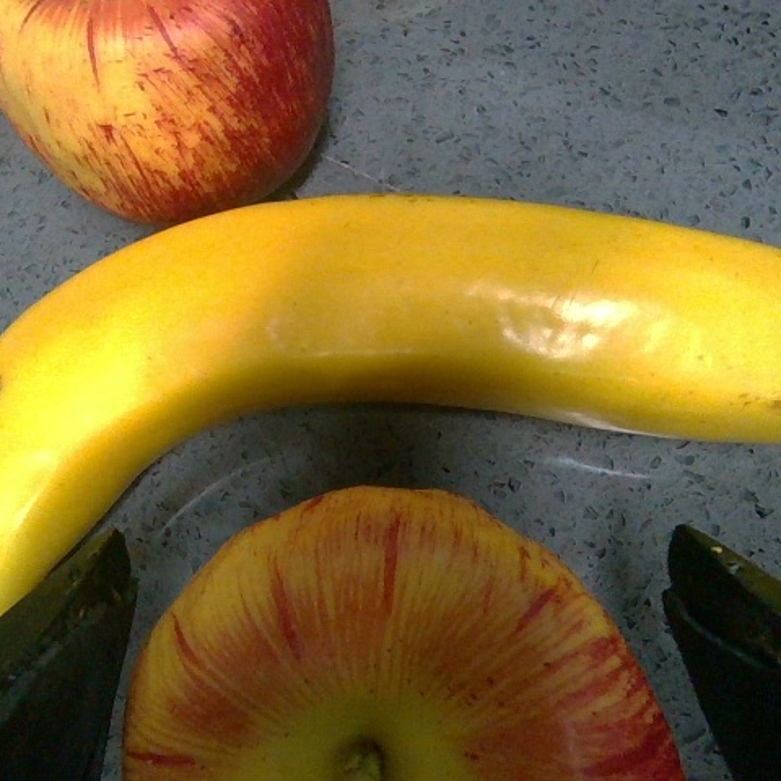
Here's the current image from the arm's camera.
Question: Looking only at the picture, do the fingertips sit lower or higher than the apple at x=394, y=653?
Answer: In the picture, the fingertips appear higher than the apple at x=394, y=653.

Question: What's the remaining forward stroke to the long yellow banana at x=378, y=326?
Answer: 0.9 in in the pointing direction.

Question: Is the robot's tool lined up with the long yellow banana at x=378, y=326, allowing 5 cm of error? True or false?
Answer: True.

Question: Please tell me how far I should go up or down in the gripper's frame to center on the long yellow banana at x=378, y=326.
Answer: Move 0.9 in up.

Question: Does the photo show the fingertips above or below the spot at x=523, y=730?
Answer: In the photo, the fingertips are above the spot at x=523, y=730.

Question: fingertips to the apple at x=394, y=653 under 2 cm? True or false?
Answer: False.

